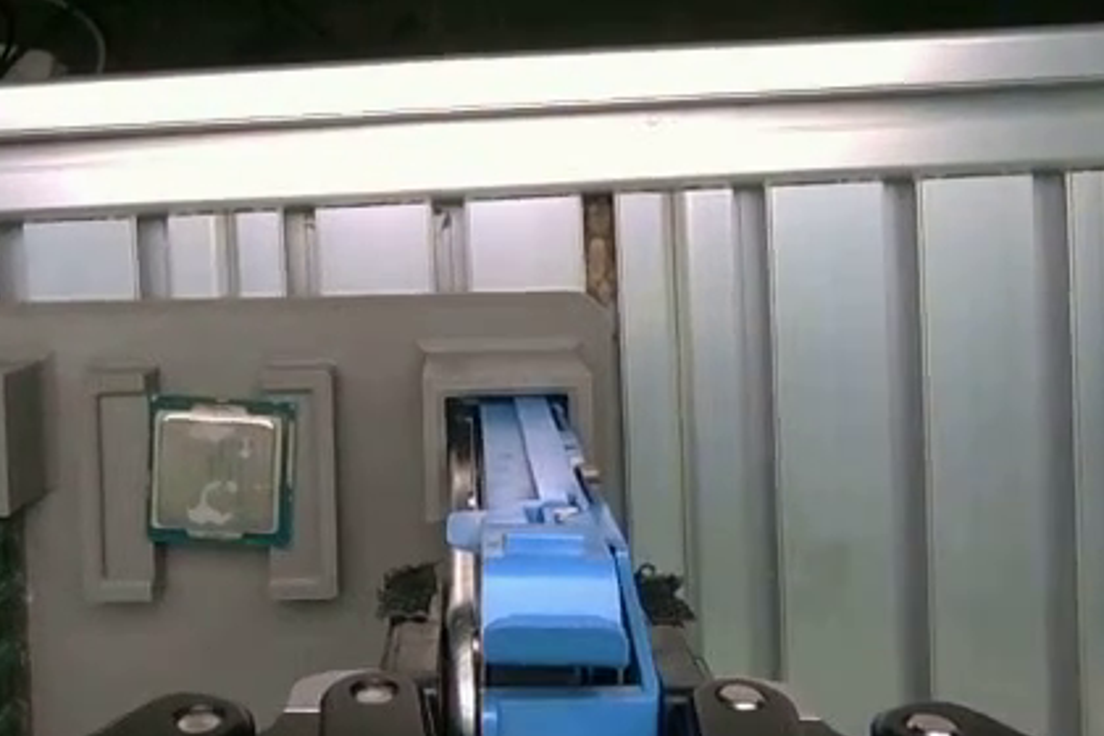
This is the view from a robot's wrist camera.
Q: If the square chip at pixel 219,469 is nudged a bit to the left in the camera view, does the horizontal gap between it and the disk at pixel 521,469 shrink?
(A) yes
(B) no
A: B
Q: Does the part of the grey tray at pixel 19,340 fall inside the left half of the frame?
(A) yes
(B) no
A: A
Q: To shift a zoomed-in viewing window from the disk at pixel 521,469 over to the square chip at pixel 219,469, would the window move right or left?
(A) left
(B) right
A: A
